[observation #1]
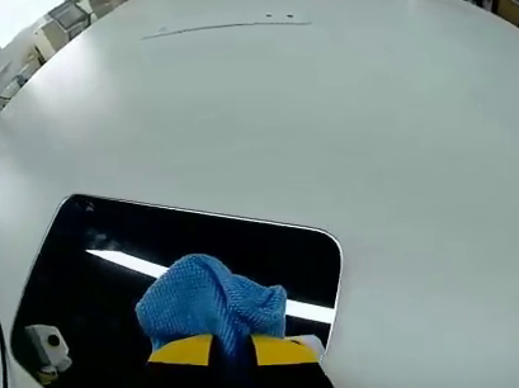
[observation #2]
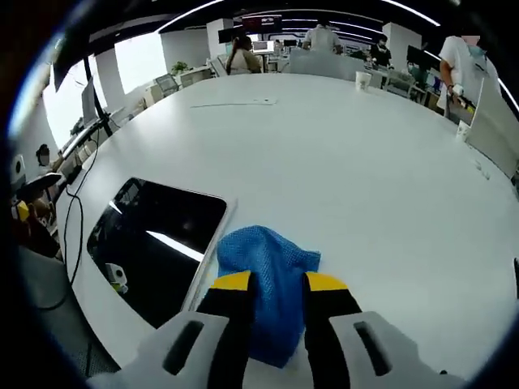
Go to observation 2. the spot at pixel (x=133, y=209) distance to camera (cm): 18
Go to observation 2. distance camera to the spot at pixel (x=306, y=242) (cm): 15
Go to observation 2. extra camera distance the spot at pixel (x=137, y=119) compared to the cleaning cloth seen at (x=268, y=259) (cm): 44
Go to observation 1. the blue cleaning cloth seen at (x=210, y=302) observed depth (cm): 10
